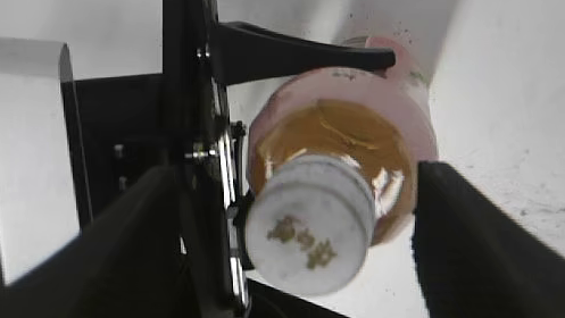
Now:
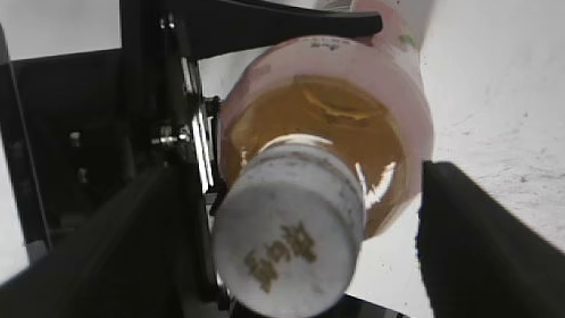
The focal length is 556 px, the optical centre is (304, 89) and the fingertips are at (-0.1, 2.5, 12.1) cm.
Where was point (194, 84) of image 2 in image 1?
[223, 108]
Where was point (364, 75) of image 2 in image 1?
[378, 102]
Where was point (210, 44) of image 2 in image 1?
[241, 72]
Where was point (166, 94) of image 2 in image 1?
[199, 115]
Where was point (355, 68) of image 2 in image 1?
[370, 95]
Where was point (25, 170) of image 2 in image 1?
[82, 174]
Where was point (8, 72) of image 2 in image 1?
[72, 89]
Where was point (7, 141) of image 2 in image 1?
[71, 146]
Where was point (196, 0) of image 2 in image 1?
[229, 33]
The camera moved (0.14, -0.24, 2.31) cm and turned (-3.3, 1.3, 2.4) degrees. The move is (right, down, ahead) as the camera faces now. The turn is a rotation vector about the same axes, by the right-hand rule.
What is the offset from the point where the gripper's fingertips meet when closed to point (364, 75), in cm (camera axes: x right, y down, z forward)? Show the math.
In image 1: (378, 102)
Lens distortion: small
Without the rotation = (378, 102) rotated by (3.3, -1.3, -2.4) degrees = (365, 67)
Shift in y = 67 - 75 = -8 px, too small to triangulate
Depth by eye ≈ 13.8 cm
Right of the camera = (x - centre x) * depth / focal length = (364 - 304) * 13.8 / 556 = 1.5 cm
Down from the camera = (y - centre y) * depth / focal length = (75 - 89) * 13.8 / 556 = -0.3 cm
From the fingertips = (right, down, depth) - fingertips = (1.5, -0.3, 13.8) - (-0.1, 2.5, 12.1) = (1.6, -2.8, 1.7) cm
Between the fingers? no
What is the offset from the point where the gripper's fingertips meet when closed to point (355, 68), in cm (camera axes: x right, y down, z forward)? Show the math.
In image 1: (370, 95)
Lens distortion: small
Without the rotation = (370, 95) rotated by (3.3, -1.3, -2.4) degrees = (357, 60)
Shift in y = 60 - 68 = -8 px, too small to triangulate
Depth by eye ≈ 13.9 cm
Right of the camera = (x - centre x) * depth / focal length = (355 - 304) * 13.9 / 556 = 1.3 cm
Down from the camera = (y - centre y) * depth / focal length = (68 - 89) * 13.9 / 556 = -0.5 cm
From the fingertips = (right, down, depth) - fingertips = (1.3, -0.5, 13.9) - (-0.1, 2.5, 12.1) = (1.4, -3.0, 1.8) cm
Between the fingers? no
